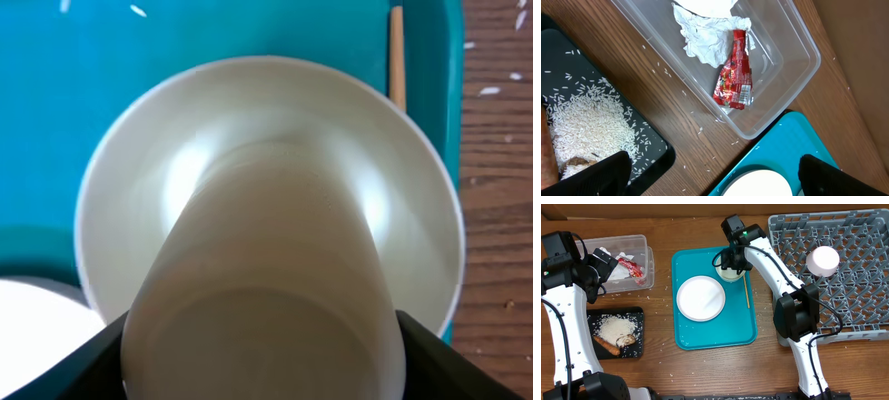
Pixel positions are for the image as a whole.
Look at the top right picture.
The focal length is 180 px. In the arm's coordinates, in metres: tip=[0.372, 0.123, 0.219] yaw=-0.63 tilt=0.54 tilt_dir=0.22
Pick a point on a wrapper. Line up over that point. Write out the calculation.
Wrapper: at (735, 73)
Going straight down, the gripper lands at: (666, 110)
Error right in the image ≈ 0.113 m
Error up in the image ≈ 0.065 m
Image right, in the arm's axes = (cos(yaw), sin(yaw)) = (cos(-0.63), sin(-0.63)) = (0.808, -0.589)
Image up, in the arm's axes = (-sin(yaw), cos(yaw)) = (0.589, 0.808)
Move = error right × image right + error up × image up = 0.113 × (0.808, -0.589) + 0.065 × (0.589, 0.808) = (0.130, -0.014) m
Goal = tip + move = (0.372, 0.123) + (0.130, -0.014) = (0.502, 0.109) m
Distance to move = √(0.130² + (-0.014)²) = 0.131 m
Lined up to begin with (within 0.02 m)? 0.131 ≥ 0.02, so no
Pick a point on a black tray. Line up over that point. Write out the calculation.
Black tray: at (658, 149)
Going straight down, the gripper lands at: (666, 110)
Error right in the image ≈ -0.014 m
Error up in the image ≈ -0.067 m
Image right, in the arm's axes = (cos(yaw), sin(yaw)) = (cos(-0.63), sin(-0.63)) = (0.808, -0.589)
Image up, in the arm's axes = (-sin(yaw), cos(yaw)) = (0.589, 0.808)
Move = error right × image right + error up × image up = -0.014 × (0.808, -0.589) + (-0.067) × (0.589, 0.808) = (-0.051, -0.046) m
Goal = tip + move = (0.372, 0.123) + (-0.051, -0.046) = (0.321, 0.077) m
Distance to move = √((-0.051)² + (-0.046)²) = 0.069 m
Lined up to begin with (within 0.02 m)? 0.069 ≥ 0.02, so no
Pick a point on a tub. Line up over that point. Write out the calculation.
Tub: at (796, 70)
Going straight down, the gripper lands at: (666, 110)
Error right in the image ≈ 0.207 m
Error up in the image ≈ 0.071 m
Image right, in the arm's axes = (cos(yaw), sin(yaw)) = (cos(-0.63), sin(-0.63)) = (0.808, -0.589)
Image up, in the arm's axes = (-sin(yaw), cos(yaw)) = (0.589, 0.808)
Move = error right × image right + error up × image up = 0.207 × (0.808, -0.589) + 0.071 × (0.589, 0.808) = (0.209, -0.065) m
Goal = tip + move = (0.372, 0.123) + (0.209, -0.065) = (0.581, 0.058) m
Distance to move = √(0.209² + (-0.065)²) = 0.219 m
Lined up to begin with (within 0.02 m)? 0.219 ≥ 0.02, so no
